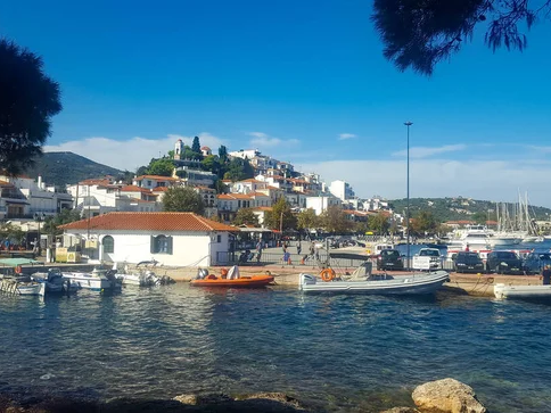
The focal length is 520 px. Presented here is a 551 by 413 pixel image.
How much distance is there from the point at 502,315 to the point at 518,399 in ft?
43.1

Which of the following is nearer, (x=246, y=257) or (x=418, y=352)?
(x=418, y=352)

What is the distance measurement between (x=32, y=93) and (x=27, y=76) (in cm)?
26

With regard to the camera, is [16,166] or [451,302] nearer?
[16,166]

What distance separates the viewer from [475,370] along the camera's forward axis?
50.3ft

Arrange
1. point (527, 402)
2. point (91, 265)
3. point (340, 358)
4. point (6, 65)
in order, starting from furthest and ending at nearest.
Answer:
1. point (91, 265)
2. point (340, 358)
3. point (527, 402)
4. point (6, 65)

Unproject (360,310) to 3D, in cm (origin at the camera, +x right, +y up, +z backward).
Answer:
(431, -527, -2612)

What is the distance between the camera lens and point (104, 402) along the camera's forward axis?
1157 centimetres

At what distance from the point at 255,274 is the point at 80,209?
42.8 metres

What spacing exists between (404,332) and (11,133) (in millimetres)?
16866

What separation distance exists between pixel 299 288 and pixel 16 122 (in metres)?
25.2

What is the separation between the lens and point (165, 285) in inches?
1336

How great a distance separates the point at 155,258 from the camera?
124 feet

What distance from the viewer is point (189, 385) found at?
530 inches

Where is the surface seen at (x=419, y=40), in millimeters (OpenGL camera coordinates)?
(2439, 2813, -8676)

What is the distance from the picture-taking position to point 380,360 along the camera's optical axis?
16.4 meters

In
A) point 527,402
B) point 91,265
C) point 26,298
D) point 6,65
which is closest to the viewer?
point 6,65

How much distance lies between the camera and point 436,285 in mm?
30021

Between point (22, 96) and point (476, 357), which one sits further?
point (476, 357)

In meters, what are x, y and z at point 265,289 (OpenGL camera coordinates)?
(-0.61, -5.28, -32.81)

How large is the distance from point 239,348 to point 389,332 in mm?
6683

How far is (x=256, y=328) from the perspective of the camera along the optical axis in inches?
824

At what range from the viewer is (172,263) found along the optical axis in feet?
124
